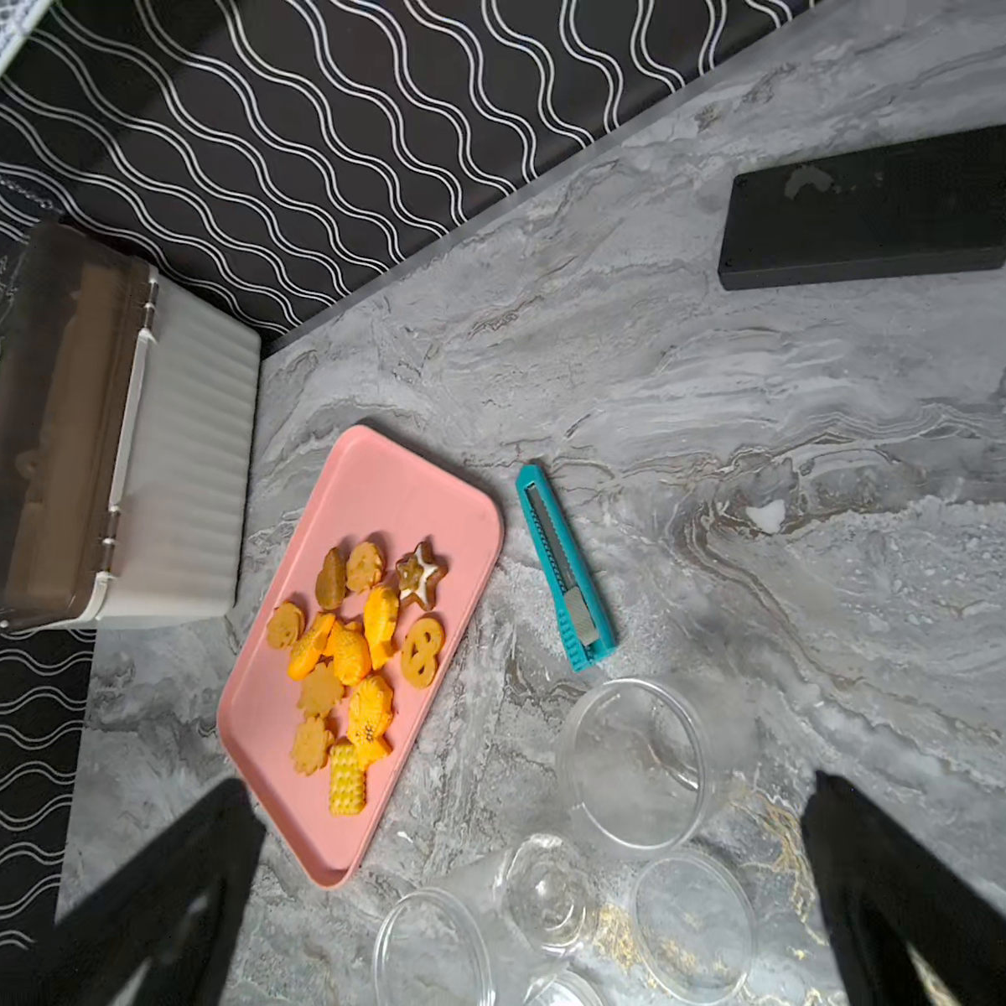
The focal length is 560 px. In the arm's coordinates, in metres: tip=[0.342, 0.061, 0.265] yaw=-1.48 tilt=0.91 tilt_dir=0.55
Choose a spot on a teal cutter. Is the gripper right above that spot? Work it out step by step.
Teal cutter: at (580, 613)
Going straight down, the gripper lands at: (772, 736)
Gap right in the picture ≈ -0.107 m
Gap up in the picture ≈ 0.066 m
Picture right, in the arm's axes = (cos(yaw), sin(yaw)) = (cos(-1.48), sin(-1.48)) = (0.091, -0.996)
Picture up, in the arm's axes = (-sin(yaw), cos(yaw)) = (0.996, 0.091)
Move = gap right * picture right + gap up * picture up = -0.107 * (0.091, -0.996) + 0.066 * (0.996, 0.091) = (0.056, 0.113) m
Target = tip + move = (0.342, 0.061) + (0.056, 0.113) = (0.398, 0.174) m
Distance to move = sqrt(0.056^2 + 0.113^2) = 0.126 m
Lined up (within 0.02 m)? 0.126 >= 0.02, so no
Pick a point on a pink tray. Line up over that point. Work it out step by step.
Pink tray: at (385, 494)
Going straight down, the gripper lands at: (772, 736)
Gap right in the picture ≈ -0.302 m
Gap up in the picture ≈ 0.176 m
Picture right, in the arm's axes = (cos(yaw), sin(yaw)) = (cos(-1.48), sin(-1.48)) = (0.091, -0.996)
Picture up, in the arm's axes = (-sin(yaw), cos(yaw)) = (0.996, 0.091)
Move = gap right * picture right + gap up * picture up = -0.302 * (0.091, -0.996) + 0.176 * (0.996, 0.091) = (0.148, 0.317) m
Target = tip + move = (0.342, 0.061) + (0.148, 0.317) = (0.490, 0.378) m
Distance to move = sqrt(0.148^2 + 0.317^2) = 0.350 m
Lined up already (within 0.02 m)? 0.350 >= 0.02, so no
